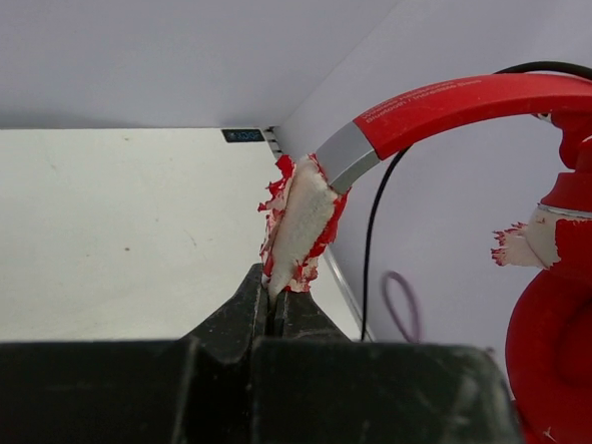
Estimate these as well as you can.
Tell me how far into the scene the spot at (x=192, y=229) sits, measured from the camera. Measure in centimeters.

67.9

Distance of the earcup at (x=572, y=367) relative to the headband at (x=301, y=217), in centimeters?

11.4

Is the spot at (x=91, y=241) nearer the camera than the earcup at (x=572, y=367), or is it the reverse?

earcup at (x=572, y=367)

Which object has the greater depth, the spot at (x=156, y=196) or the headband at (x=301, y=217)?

spot at (x=156, y=196)

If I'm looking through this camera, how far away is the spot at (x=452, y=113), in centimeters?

10.0

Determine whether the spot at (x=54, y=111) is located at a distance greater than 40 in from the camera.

Nope

